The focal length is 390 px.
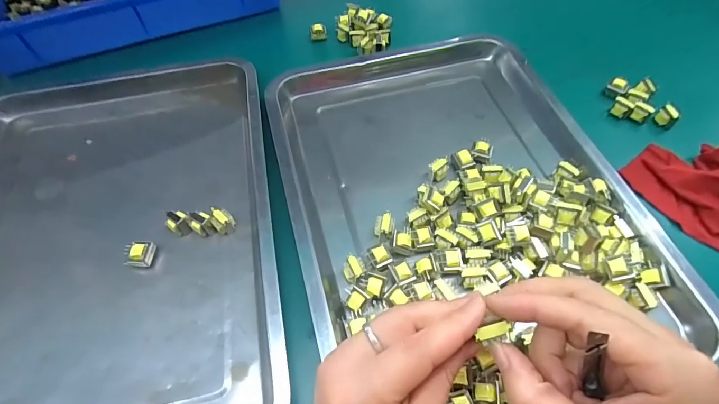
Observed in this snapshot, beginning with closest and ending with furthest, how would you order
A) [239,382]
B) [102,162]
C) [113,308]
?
[239,382] < [113,308] < [102,162]

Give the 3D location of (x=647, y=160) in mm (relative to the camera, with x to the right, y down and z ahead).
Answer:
(278, -40, 376)

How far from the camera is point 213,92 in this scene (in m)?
0.432

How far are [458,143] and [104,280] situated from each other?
0.348 metres

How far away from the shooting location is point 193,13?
0.476 m

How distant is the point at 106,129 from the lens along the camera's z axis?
0.415m

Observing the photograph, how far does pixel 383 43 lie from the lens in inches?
18.18

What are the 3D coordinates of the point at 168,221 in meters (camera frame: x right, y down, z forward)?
(-0.162, 0.017, 0.332)

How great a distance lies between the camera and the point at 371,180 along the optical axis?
380 mm

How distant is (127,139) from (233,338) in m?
0.254

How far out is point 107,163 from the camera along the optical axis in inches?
15.70

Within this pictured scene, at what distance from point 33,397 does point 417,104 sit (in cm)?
41.5

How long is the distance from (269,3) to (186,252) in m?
0.345

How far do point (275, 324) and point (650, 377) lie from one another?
0.722ft

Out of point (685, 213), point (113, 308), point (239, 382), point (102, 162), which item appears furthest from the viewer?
point (102, 162)

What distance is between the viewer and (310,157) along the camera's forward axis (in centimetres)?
39.0

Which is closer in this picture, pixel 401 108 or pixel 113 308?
pixel 113 308

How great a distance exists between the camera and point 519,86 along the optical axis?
0.431 m

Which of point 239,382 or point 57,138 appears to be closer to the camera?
point 239,382

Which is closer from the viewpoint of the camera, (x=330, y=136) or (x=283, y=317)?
(x=283, y=317)

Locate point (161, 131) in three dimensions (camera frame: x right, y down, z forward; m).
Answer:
(-0.212, -0.075, 0.417)

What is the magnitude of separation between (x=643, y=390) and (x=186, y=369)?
0.923 feet

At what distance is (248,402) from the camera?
275 mm
